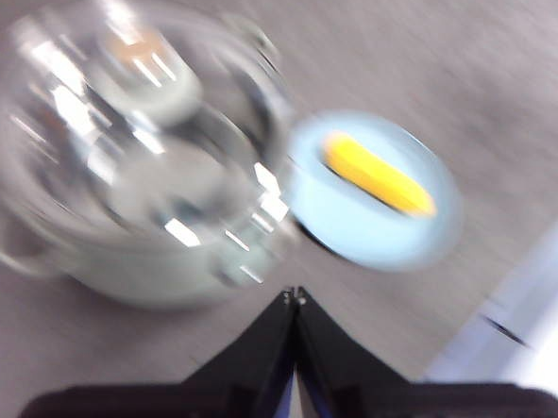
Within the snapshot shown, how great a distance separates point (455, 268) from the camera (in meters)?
0.476

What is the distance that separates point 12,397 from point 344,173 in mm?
391

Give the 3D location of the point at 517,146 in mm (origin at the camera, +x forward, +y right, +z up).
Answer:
(580, 327, 85)

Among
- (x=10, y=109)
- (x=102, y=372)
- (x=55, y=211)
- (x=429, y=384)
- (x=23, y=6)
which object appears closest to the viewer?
(x=429, y=384)

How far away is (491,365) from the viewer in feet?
1.397

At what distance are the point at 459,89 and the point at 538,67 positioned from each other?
0.161m

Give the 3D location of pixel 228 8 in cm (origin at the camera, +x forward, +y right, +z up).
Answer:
(65.3, -7.5, 30.2)

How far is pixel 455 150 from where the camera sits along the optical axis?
0.564m

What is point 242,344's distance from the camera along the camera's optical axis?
0.094 metres

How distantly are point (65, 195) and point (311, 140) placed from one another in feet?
0.954

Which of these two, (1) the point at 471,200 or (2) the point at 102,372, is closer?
(2) the point at 102,372

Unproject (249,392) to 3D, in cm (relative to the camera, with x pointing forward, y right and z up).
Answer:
(7.0, -0.5, -3.0)

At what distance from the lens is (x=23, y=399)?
0.371m

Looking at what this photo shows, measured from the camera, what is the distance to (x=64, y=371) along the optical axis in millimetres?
385

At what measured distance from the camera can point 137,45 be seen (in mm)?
317

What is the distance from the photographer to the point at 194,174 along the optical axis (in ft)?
1.525

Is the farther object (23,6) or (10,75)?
(23,6)

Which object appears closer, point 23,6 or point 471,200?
point 471,200

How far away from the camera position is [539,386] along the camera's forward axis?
42.0cm

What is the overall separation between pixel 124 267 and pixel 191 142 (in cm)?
18.1

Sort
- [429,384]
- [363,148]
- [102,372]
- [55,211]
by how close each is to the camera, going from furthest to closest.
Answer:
[363,148], [102,372], [55,211], [429,384]

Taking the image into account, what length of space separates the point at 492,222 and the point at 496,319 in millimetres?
123

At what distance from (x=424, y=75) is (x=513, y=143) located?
6.30 inches
